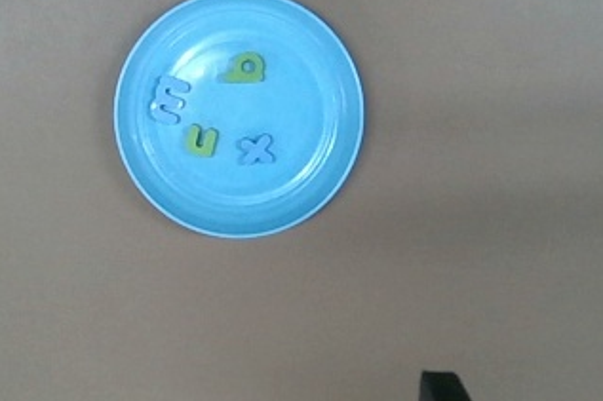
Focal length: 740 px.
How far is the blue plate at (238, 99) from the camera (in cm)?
59.3
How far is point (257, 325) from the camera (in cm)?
63.5
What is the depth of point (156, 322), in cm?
63.3
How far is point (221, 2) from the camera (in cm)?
58.7
